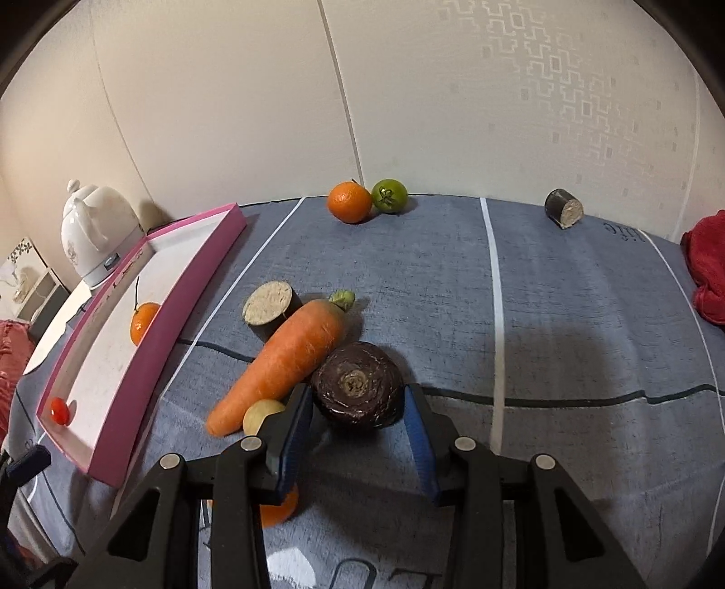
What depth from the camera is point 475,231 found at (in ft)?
0.667

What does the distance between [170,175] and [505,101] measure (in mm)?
445

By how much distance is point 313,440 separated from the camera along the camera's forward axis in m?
0.121

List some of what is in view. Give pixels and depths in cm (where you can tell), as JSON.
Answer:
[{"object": "green tomato", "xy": [389, 195], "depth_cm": 22.3}, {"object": "small yellowish fruit", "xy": [261, 415]}, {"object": "dark purple round root", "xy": [358, 385], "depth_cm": 11.5}, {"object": "red cloth", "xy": [707, 272]}, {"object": "carrot", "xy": [297, 350], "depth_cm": 12.9}]

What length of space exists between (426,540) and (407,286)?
145 mm

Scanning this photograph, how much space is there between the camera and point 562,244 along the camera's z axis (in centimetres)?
17.6

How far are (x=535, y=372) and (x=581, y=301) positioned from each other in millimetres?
69

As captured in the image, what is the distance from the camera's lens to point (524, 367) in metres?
0.123

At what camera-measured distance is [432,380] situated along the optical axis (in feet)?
0.430

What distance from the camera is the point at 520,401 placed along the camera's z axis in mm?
113

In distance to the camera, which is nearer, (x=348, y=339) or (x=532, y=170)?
(x=348, y=339)

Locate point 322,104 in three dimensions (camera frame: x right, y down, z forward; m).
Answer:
(-0.034, -0.205, 0.210)

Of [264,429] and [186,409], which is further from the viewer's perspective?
[186,409]

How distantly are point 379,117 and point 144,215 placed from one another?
477mm

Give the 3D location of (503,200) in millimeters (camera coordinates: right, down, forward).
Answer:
(144, -116, 231)

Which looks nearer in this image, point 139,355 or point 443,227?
point 139,355

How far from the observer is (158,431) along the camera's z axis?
134 millimetres

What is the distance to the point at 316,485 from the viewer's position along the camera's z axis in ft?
0.350
